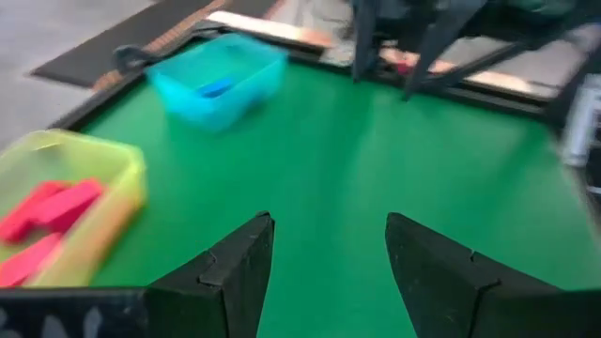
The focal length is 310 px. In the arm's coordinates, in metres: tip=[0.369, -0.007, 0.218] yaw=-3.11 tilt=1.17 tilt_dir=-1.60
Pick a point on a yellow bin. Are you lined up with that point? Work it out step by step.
Yellow bin: at (57, 154)
Going straight down, the gripper lands: below the picture
Offset right in the picture ≈ -0.270 m
Offset up in the picture ≈ 0.196 m
Picture right, in the arm's axes = (cos(yaw), sin(yaw)) = (cos(-3.11), sin(-3.11)) = (-1.000, -0.032)
Picture up, in the arm's axes = (-sin(yaw), cos(yaw)) = (0.032, -1.000)
Move = offset right × picture right + offset up × picture up = -0.270 × (-1.000, -0.032) + 0.196 × (0.032, -1.000) = (0.276, -0.187) m
New position = tip + move = (0.369, -0.007) + (0.276, -0.187) = (0.645, -0.194) m
Length of the move = √(0.276² + (-0.187)²) = 0.333 m
Lined up (within 0.02 m)? 0.333 ≥ 0.02, so no
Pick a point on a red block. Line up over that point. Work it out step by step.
Red block: at (15, 223)
Going straight down, the gripper lands: below the picture
Offset right in the picture ≈ -0.275 m
Offset up in the picture ≈ 0.118 m
Picture right, in the arm's axes = (cos(yaw), sin(yaw)) = (cos(-3.11), sin(-3.11)) = (-1.000, -0.032)
Picture up, in the arm's axes = (-sin(yaw), cos(yaw)) = (0.032, -1.000)
Move = offset right × picture right + offset up × picture up = -0.275 × (-1.000, -0.032) + 0.118 × (0.032, -1.000) = (0.279, -0.109) m
New position = tip + move = (0.369, -0.007) + (0.279, -0.109) = (0.648, -0.116) m
Length of the move = √(0.279² + (-0.109)²) = 0.300 m
Lined up before moving (within 0.02 m)? 0.300 ≥ 0.02, so no
